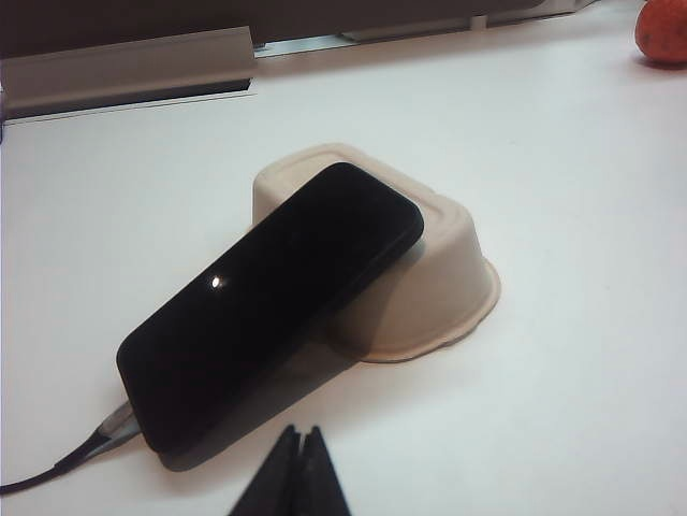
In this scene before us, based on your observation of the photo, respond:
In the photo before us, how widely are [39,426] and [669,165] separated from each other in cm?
46.1

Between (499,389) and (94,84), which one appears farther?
(94,84)

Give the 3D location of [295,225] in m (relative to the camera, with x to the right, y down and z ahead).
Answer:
(-0.029, -0.017, 0.262)

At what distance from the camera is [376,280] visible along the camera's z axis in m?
0.23

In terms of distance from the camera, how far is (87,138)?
567 millimetres

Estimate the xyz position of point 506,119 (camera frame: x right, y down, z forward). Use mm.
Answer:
(154, -134, 482)

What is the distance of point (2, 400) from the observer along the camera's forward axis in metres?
0.27

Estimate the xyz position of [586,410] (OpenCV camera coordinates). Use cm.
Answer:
(11.0, 7.1, 22.7)

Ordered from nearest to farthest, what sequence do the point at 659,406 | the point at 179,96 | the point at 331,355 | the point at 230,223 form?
the point at 659,406
the point at 331,355
the point at 230,223
the point at 179,96

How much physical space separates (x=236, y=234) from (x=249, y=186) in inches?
2.94

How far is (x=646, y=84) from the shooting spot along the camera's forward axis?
510 millimetres

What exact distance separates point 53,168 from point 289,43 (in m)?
0.43

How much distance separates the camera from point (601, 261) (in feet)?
1.00

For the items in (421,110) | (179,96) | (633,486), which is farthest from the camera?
(179,96)

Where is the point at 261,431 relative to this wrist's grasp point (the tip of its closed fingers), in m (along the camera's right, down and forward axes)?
(-0.034, 0.048, 0.141)

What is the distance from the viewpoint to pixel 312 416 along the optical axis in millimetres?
241

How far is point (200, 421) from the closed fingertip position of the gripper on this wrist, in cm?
13.9

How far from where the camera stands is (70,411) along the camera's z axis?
260 millimetres

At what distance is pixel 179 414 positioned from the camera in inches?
8.68

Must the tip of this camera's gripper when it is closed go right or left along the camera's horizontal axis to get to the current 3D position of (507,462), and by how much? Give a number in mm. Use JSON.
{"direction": "right", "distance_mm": 77}

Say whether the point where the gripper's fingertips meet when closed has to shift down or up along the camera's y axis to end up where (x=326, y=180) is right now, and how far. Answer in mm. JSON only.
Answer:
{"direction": "up", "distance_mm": 80}

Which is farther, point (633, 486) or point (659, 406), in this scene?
point (659, 406)

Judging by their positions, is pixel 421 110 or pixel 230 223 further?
pixel 421 110

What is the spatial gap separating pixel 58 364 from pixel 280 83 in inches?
18.43

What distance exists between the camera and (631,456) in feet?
0.68

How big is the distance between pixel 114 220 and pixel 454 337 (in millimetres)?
303

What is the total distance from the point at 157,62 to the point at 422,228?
609 millimetres
